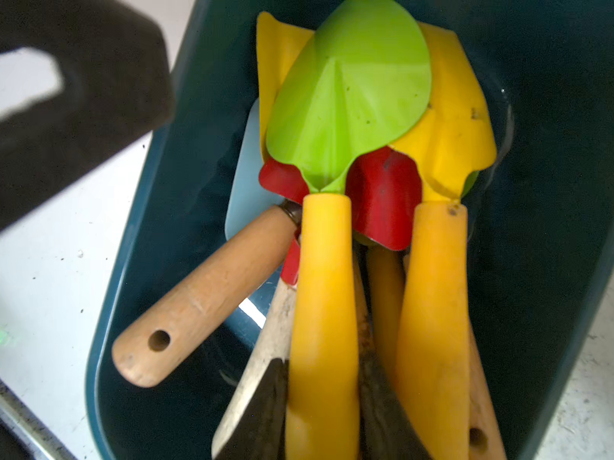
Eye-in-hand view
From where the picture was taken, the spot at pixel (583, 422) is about 5.8 in away.
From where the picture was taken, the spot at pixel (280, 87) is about 4.4 in away.
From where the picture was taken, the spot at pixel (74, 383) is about 7.0 in away.
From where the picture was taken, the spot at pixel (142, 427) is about 4.4 in away.
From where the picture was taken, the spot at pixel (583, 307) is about 3.3 in away.
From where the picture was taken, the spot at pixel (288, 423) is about 2.8 in away.
